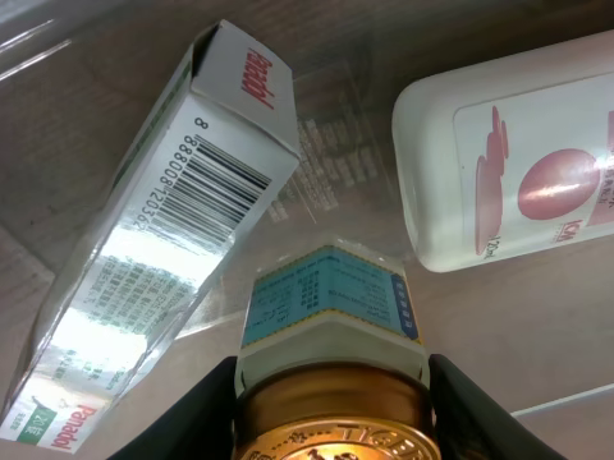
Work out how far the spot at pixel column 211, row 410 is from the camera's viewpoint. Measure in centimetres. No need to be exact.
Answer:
7 cm
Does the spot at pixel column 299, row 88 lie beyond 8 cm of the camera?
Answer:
yes
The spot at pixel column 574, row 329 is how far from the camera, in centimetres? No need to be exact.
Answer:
19 cm
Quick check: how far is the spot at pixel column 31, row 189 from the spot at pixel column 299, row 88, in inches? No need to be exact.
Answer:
4 in
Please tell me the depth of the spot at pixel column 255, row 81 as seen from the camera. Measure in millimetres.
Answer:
88 mm
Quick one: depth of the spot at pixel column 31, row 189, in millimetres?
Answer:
140 mm
